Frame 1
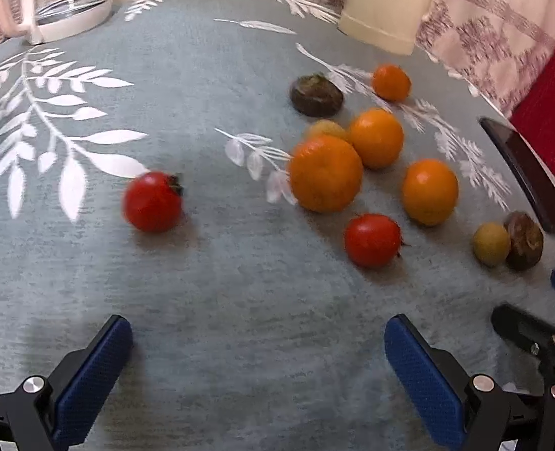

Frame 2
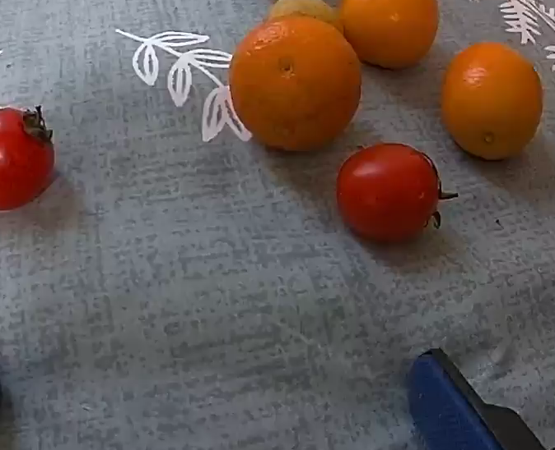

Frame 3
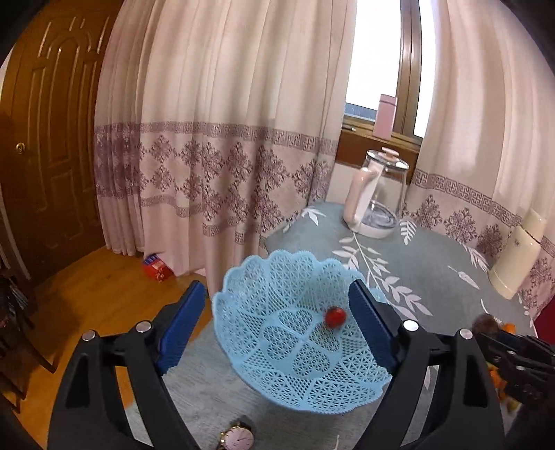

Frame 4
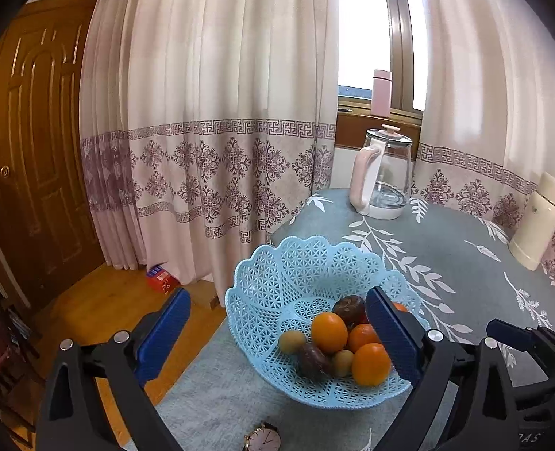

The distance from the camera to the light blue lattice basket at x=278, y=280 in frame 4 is 26.7 cm.
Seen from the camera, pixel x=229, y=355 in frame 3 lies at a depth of 15.0 cm.
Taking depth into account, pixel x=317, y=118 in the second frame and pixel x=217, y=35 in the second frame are 7.2 cm apart.
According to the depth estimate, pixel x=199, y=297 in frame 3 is 10.3 cm from the camera.
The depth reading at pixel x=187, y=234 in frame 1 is 14.4 cm.
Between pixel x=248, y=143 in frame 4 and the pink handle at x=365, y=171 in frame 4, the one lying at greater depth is pixel x=248, y=143 in frame 4.
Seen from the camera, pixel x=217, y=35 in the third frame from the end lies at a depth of 18.5 cm.
